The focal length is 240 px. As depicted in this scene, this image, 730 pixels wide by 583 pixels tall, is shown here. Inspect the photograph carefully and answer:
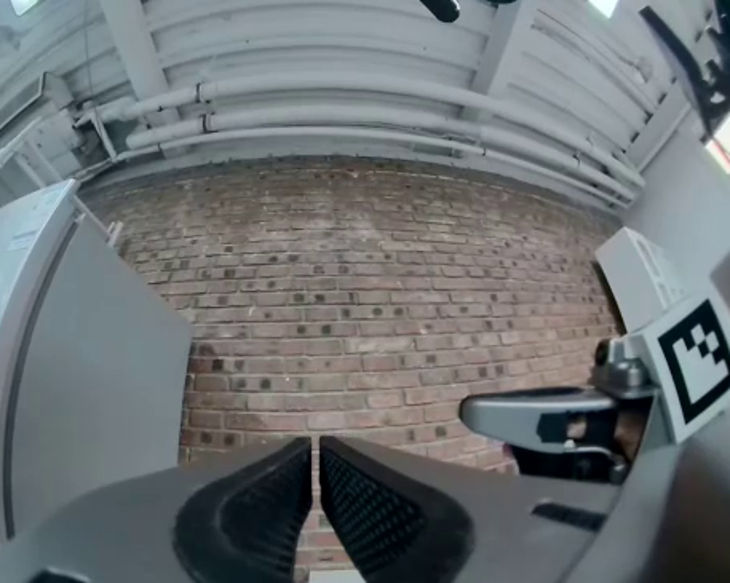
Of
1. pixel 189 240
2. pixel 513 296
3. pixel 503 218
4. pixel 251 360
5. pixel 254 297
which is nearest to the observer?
pixel 251 360

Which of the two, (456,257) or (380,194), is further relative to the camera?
(380,194)

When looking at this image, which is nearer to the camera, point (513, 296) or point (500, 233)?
point (513, 296)

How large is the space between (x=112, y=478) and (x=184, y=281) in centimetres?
72.9

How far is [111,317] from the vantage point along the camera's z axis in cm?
28.7

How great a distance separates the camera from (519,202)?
143.6cm

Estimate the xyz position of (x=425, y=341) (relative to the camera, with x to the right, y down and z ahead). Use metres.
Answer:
(0.215, 0.170, 0.841)

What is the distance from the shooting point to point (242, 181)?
109.8 centimetres

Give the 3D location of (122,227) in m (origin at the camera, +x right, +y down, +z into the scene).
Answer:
(-1.211, -0.373, 0.837)

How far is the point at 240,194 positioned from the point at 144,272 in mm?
587

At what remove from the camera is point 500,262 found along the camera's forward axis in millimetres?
1114

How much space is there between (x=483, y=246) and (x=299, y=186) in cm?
92.8

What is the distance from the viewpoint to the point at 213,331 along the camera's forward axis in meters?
0.702

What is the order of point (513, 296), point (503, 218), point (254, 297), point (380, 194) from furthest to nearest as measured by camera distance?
point (503, 218) > point (380, 194) > point (513, 296) > point (254, 297)

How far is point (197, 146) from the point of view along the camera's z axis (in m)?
1.177

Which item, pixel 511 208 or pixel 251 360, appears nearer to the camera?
pixel 251 360

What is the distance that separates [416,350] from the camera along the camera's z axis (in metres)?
0.817

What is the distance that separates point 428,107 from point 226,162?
4.246ft

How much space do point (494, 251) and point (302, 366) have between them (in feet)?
3.335

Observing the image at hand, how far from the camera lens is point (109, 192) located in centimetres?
94.9

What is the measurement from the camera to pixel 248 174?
1129mm

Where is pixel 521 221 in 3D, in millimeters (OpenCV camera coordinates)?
(916, -412, 1329)

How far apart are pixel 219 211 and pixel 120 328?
823mm
